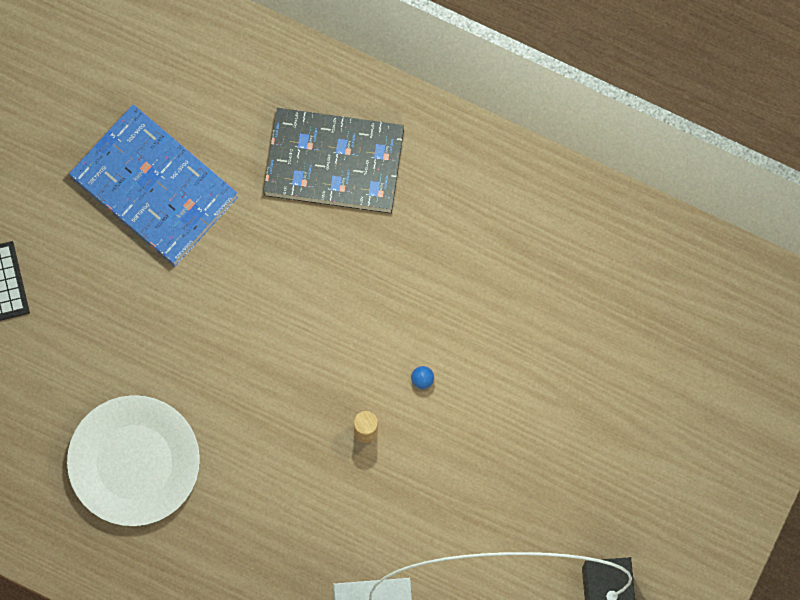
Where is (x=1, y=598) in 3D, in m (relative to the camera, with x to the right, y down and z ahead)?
(-0.770, 0.577, 6.065)

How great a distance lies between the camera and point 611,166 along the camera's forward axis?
17.802ft

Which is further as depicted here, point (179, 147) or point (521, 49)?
point (179, 147)

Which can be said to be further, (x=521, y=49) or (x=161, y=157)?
(x=161, y=157)

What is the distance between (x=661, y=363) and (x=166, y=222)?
2.890 ft

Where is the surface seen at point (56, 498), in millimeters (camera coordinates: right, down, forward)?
(-581, 336, 5305)

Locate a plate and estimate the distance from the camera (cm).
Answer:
(133, 460), 531.6 cm

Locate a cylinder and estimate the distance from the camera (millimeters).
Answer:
(365, 426), 5250 millimeters

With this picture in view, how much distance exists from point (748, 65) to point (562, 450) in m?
1.291

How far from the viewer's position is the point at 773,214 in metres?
5.247

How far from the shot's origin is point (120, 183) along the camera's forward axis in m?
5.393

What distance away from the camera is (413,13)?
5.129m

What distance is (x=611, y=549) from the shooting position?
5290 mm

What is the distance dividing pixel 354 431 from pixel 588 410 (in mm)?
401

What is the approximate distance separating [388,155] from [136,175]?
17.12 inches

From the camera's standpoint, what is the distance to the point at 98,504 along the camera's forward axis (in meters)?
5.287

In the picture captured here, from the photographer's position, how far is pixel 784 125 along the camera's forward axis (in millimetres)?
6279

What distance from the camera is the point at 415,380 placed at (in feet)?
17.447
